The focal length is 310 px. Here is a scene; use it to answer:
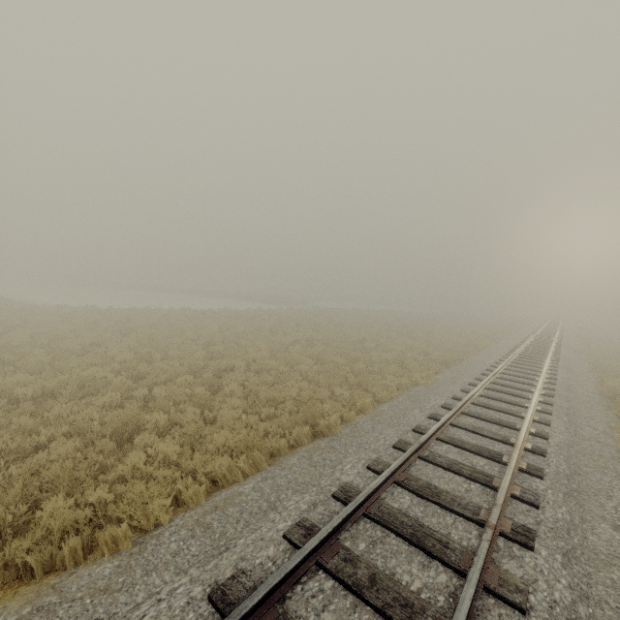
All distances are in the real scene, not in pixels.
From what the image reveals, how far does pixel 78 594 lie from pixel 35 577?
4.15 ft

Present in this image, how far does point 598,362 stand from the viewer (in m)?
17.4

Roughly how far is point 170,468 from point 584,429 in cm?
1074

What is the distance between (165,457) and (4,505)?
224cm

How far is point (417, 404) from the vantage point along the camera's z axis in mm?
9500

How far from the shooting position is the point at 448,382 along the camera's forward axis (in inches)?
480

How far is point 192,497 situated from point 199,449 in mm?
1985

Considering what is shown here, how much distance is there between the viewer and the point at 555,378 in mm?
13352

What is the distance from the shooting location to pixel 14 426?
6418mm

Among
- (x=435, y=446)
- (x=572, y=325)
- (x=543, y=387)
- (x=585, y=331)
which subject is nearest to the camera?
(x=435, y=446)

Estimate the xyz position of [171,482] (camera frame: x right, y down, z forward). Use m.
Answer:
(-2.46, 3.08, 5.52)

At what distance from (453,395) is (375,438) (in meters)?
4.22

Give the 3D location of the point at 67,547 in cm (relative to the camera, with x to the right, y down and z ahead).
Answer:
(-306, 300, 391)

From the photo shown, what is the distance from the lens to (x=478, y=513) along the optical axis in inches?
182

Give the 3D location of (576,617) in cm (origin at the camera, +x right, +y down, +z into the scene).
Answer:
(289, 333, 336)

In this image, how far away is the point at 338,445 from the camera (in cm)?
670

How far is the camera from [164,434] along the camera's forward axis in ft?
23.0

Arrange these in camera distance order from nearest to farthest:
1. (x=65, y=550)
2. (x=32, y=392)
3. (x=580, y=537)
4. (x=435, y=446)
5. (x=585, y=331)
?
(x=65, y=550) → (x=580, y=537) → (x=435, y=446) → (x=32, y=392) → (x=585, y=331)

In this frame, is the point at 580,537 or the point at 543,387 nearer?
the point at 580,537

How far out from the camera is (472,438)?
7.21 metres

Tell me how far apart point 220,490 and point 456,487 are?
160 inches

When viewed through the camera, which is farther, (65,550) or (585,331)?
(585,331)
